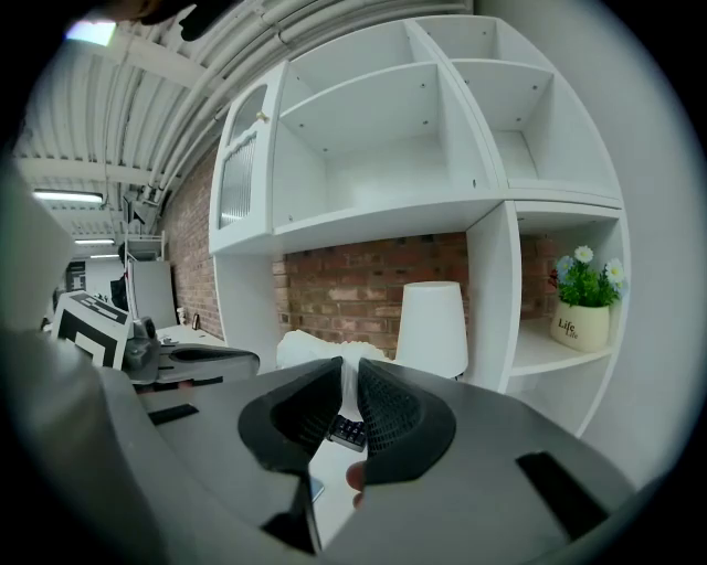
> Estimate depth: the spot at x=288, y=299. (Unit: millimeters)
I'd say 719 mm.
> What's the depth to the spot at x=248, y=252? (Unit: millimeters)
Roughly 483 mm from the viewpoint.
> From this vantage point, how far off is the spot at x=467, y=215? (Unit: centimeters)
Looks like 25.4 cm.
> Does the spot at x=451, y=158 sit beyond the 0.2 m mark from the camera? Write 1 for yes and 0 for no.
1
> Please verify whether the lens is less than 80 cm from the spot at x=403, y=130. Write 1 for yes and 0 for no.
1
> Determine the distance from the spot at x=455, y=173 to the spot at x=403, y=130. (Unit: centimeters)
I get 21.8 cm.
